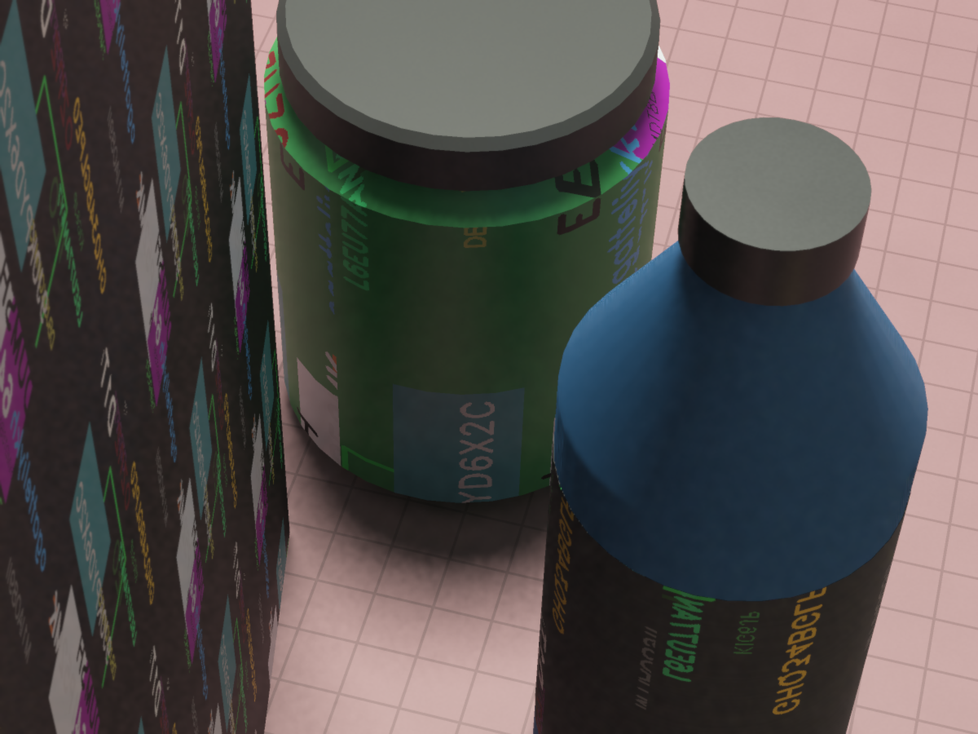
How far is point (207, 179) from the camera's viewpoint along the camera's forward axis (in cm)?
37.0

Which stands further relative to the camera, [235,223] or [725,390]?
[235,223]

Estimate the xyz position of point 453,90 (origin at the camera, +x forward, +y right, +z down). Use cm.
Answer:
(46.4, -0.7, -5.5)

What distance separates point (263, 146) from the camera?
62.1 centimetres

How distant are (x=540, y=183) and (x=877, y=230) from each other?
0.540 ft

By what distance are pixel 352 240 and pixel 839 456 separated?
0.436ft

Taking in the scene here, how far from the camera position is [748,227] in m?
0.364

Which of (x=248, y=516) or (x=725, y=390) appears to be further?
(x=248, y=516)

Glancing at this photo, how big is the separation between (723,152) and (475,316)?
123mm

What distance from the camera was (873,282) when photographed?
59.4cm

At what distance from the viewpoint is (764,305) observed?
371 millimetres

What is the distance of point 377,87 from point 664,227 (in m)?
0.158

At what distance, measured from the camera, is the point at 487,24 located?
0.477m

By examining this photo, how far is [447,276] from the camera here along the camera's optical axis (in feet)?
1.571

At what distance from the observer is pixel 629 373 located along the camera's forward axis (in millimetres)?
393

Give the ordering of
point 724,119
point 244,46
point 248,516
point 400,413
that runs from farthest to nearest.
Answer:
point 724,119 → point 400,413 → point 248,516 → point 244,46

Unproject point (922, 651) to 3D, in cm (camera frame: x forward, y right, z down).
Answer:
(52.2, 9.8, 6.4)
